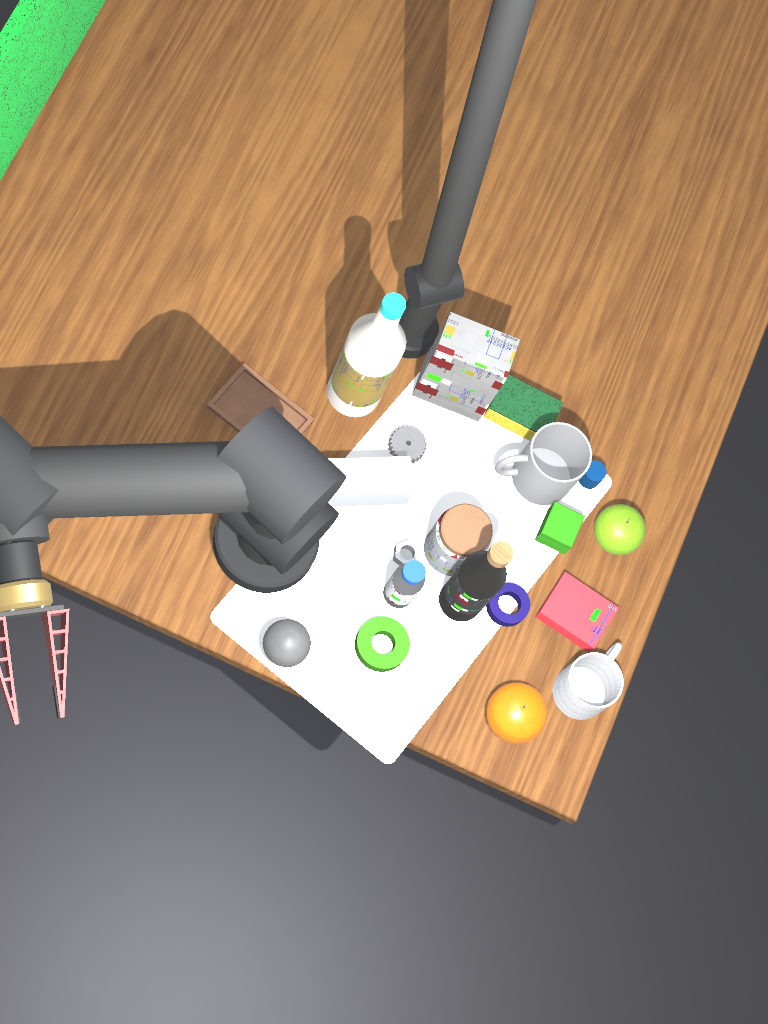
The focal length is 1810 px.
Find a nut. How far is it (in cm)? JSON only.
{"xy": [405, 546], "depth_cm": 246.4}
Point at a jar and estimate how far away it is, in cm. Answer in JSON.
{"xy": [457, 537], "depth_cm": 238.3}
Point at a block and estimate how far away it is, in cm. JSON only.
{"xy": [560, 528], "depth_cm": 248.3}
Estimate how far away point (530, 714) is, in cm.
235.9
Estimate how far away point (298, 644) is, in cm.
234.4
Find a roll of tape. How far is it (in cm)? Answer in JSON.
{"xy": [375, 657], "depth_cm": 240.0}
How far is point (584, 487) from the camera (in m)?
2.550
